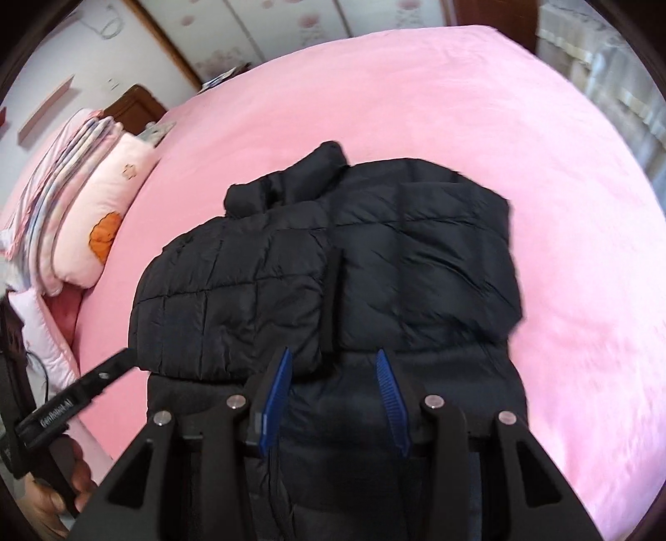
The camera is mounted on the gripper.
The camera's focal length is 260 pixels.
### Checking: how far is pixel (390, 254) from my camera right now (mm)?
It's 234 millimeters away.

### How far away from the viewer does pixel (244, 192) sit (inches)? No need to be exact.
Depth: 14 inches.

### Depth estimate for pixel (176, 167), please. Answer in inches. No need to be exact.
Around 26 inches.

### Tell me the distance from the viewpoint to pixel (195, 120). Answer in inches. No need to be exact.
34 inches from the camera.

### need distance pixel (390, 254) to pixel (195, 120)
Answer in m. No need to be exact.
It comes to 1.19 meters.

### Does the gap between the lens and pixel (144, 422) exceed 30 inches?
no

